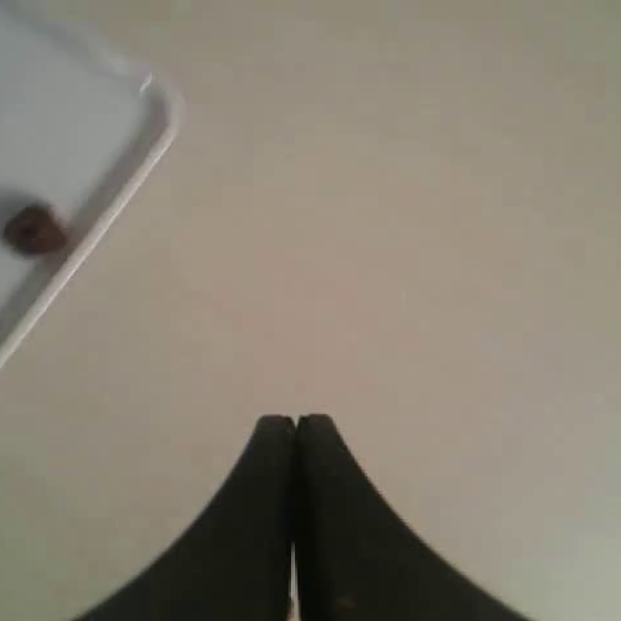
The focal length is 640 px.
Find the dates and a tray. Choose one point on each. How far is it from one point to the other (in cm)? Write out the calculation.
Dates: at (34, 229), depth ≈ 32.4 cm
Tray: at (133, 161), depth ≈ 35.3 cm
Gap across the image ≈ 5.9 cm
Depth gap = 35.3 - 32.4 = 2.9 cm
Distance = √(gap across the image² + depth gap²) = √(5.9² + 2.9²) = 6.6 cm
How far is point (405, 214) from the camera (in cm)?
36.6
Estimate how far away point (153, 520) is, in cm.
32.5
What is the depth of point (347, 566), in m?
0.07
